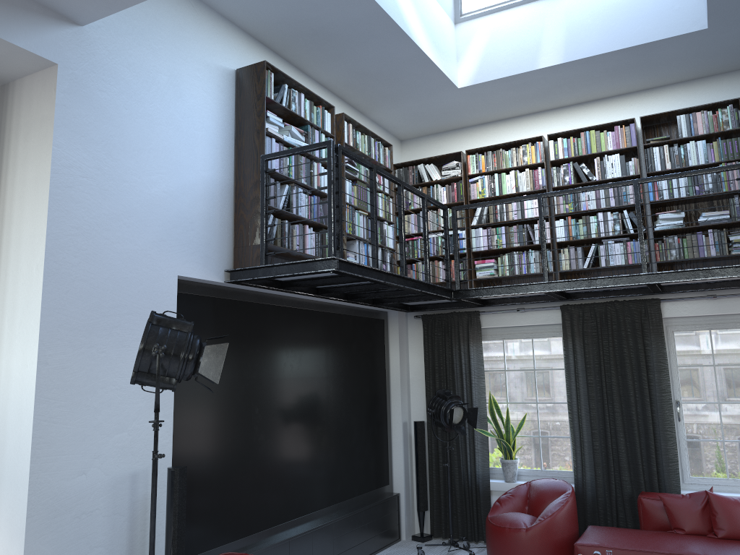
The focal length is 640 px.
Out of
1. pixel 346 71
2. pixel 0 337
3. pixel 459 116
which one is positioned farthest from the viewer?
pixel 459 116

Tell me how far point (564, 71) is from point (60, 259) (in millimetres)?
4739

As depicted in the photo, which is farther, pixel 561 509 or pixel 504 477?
pixel 504 477

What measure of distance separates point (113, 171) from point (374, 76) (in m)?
2.97

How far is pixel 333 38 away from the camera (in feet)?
17.7

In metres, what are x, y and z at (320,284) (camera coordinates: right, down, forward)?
(-0.39, 0.26, 5.03)

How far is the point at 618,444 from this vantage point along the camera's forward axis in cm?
605

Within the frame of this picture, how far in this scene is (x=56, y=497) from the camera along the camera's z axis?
11.0ft

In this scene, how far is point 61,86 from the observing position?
3658 mm

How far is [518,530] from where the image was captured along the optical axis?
557 centimetres

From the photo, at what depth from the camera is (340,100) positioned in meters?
6.58

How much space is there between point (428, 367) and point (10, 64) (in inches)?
197

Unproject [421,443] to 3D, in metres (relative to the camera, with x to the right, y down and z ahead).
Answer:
(0.56, 2.06, 6.90)

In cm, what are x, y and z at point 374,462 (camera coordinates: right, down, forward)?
(5, 218, 661)

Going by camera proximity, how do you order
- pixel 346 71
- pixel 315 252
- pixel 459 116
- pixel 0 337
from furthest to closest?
pixel 459 116, pixel 346 71, pixel 315 252, pixel 0 337

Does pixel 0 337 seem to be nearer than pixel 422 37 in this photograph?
Yes

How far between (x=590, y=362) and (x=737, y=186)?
211 cm

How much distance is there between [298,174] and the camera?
207 inches

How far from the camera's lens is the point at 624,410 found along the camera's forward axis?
6.13 m

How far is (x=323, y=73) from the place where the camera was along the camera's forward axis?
6021 mm

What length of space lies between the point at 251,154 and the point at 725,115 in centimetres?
436

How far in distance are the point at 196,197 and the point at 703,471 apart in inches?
203

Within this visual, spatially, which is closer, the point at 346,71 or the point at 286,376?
the point at 286,376
